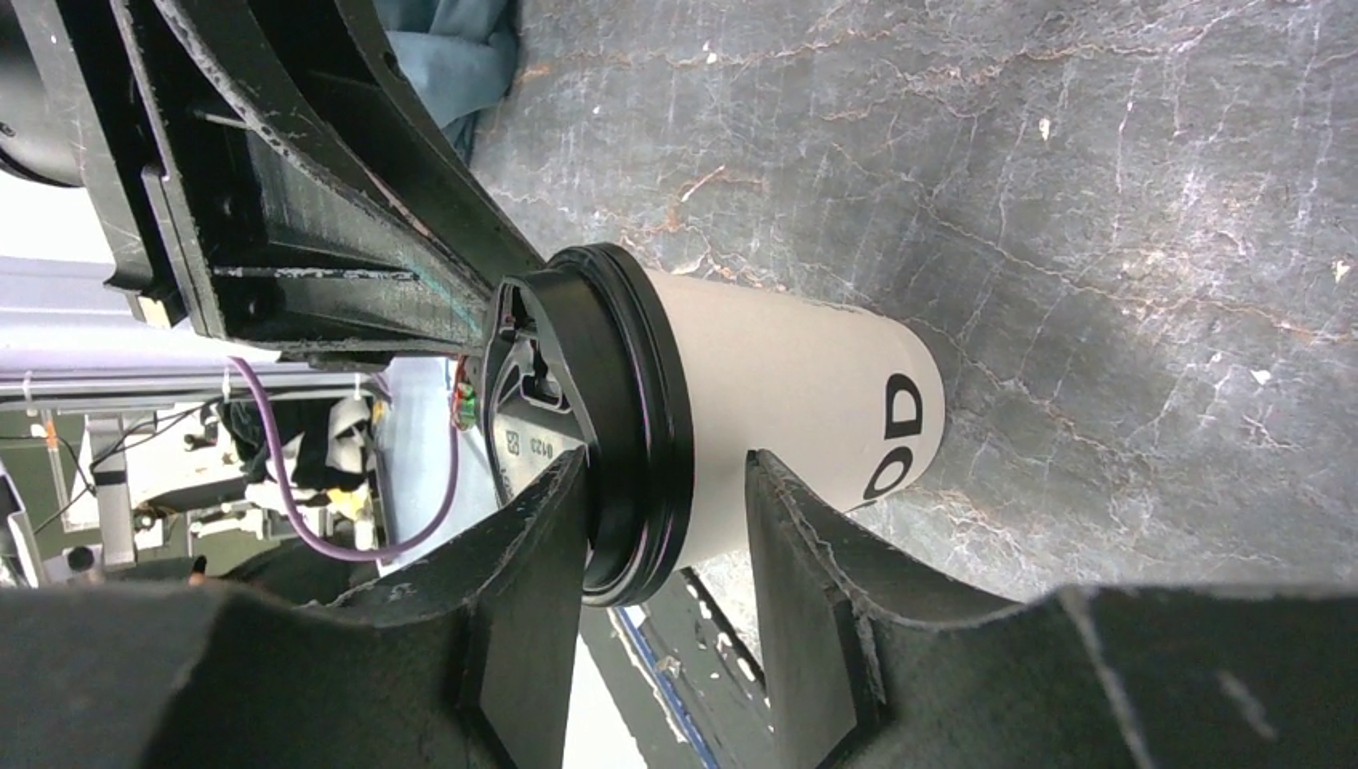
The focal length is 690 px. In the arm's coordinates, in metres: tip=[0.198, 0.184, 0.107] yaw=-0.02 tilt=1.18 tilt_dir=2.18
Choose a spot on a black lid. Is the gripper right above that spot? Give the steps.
Black lid: pixel (582, 377)
Spot straight below the gripper: (849, 445)
Error right in the image ≈ -0.003 m
Error up in the image ≈ 0.019 m
Image right, in the arm's axes = (cos(yaw), sin(yaw)) = (cos(-0.02), sin(-0.02)) = (1.000, -0.020)
Image up, in the arm's axes = (-sin(yaw), cos(yaw)) = (0.020, 1.000)
Move = error right × image right + error up × image up = -0.003 × (1.000, -0.020) + 0.019 × (0.020, 1.000) = (-0.003, 0.019) m
New position = tip + move = (0.198, 0.184) + (-0.003, 0.019) = (0.195, 0.203) m
Length of the move = √((-0.003)² + 0.019²) = 0.019 m
Lined up (within 0.02 m)? 0.019 < 0.02, so yes
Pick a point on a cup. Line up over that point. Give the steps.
Cup: pixel (662, 369)
Spot straight below the gripper: (849, 445)
Error right in the image ≈ 0.006 m, ignoring height (the point only appears left of the landing spot because of the viewpoint)
Error up in the image ≈ 0.021 m
Image right, in the arm's axes = (cos(yaw), sin(yaw)) = (cos(-0.02), sin(-0.02)) = (1.000, -0.020)
Image up, in the arm's axes = (-sin(yaw), cos(yaw)) = (0.020, 1.000)
Move = error right × image right + error up × image up = 0.006 × (1.000, -0.020) + 0.021 × (0.020, 1.000) = (0.006, 0.021) m
New position = tip + move = (0.198, 0.184) + (0.006, 0.021) = (0.204, 0.205) m
Length of the move = √(0.006² + 0.021²) = 0.022 m
Lined up already (within 0.02 m)? 0.022 ≥ 0.02, so no
